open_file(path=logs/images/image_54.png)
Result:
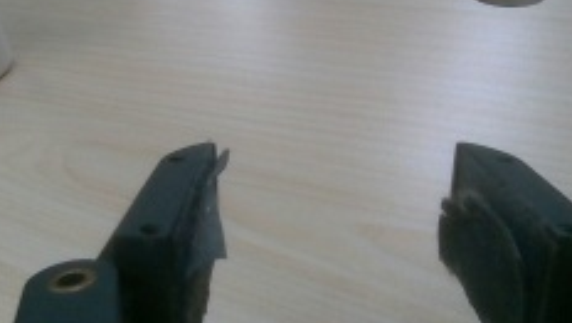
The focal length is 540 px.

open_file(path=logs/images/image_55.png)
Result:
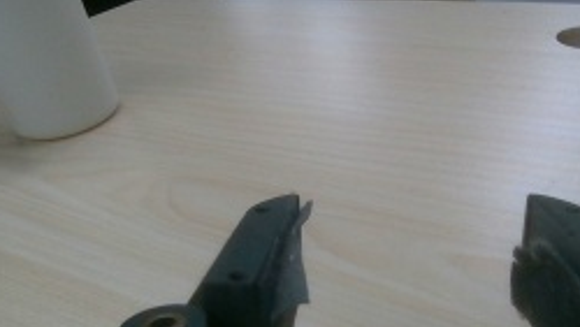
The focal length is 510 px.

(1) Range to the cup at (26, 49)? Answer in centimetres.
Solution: Maybe 32.5 centimeters.
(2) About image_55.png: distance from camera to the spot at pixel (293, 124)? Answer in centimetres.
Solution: Maybe 31.7 centimeters.
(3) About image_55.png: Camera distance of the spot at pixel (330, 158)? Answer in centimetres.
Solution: Estimated at 27.4 centimeters.
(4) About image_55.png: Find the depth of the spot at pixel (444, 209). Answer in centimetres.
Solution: I'd say 21.9 centimeters.
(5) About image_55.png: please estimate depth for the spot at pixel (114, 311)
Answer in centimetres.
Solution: It's roughly 20.8 centimeters from the lens.
